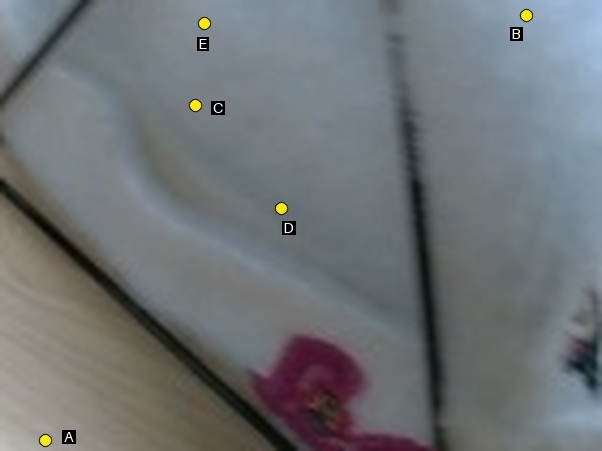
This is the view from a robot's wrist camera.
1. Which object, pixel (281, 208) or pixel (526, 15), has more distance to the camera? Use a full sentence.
Of pixel (281, 208) and pixel (526, 15), the more distant from the viewpoint is pixel (281, 208).
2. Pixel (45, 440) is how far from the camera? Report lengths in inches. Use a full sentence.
Looking through the camera, pixel (45, 440) is about 9.4 inches away.
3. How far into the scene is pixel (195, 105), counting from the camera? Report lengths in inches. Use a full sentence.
The distance between the camera and pixel (195, 105) comes out to 8.0 inches.
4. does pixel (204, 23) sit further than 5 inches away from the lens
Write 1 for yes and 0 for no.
1
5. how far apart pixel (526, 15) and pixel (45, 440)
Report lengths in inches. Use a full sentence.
Pixel (526, 15) and pixel (45, 440) sit about 6.5 inches from each other.
